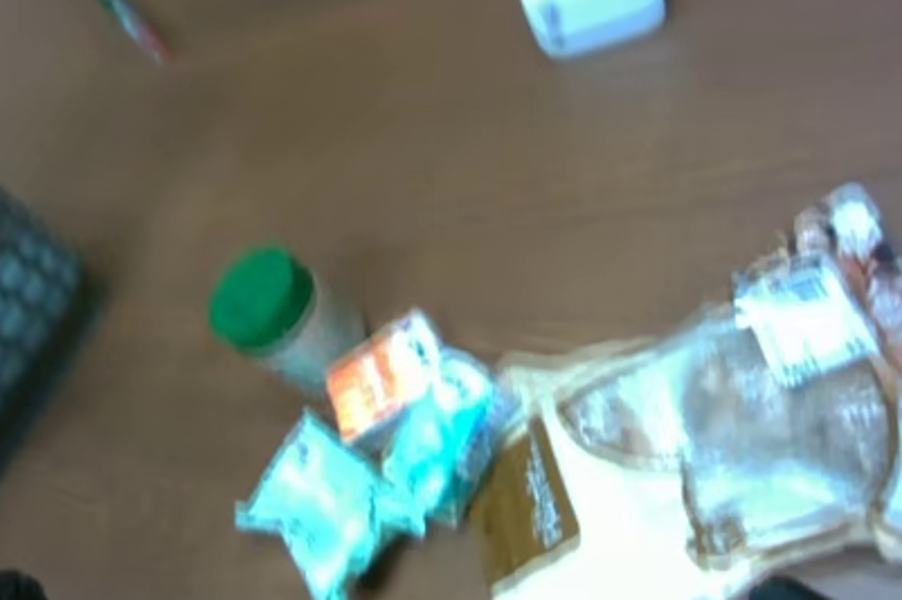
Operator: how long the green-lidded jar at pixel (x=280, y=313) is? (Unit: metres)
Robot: ~0.086 metres
